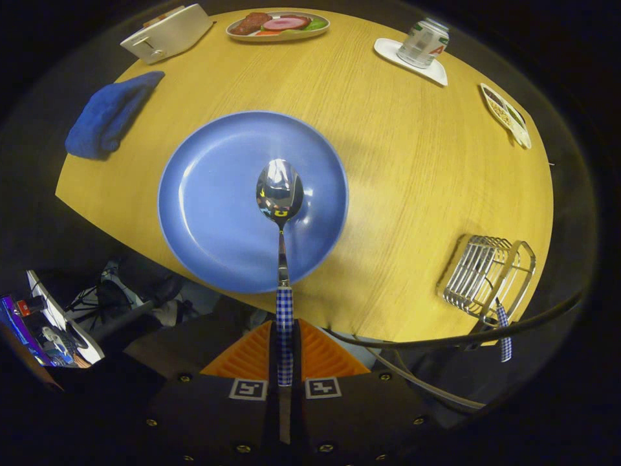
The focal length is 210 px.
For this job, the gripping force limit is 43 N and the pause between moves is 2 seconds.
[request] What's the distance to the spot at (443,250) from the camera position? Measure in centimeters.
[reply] Roughly 23.3 cm
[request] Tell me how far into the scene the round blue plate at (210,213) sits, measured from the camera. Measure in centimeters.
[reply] Roughly 21.8 cm
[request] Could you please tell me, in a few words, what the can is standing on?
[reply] A small white dish
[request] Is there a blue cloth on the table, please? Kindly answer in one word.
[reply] Yes
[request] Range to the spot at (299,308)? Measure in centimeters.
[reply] Roughly 23.8 cm
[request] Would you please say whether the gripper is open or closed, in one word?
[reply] Closed
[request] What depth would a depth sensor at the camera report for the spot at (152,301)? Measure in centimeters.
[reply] Roughly 55.6 cm
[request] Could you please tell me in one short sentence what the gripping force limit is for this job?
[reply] The gripping force limit is 43 N.
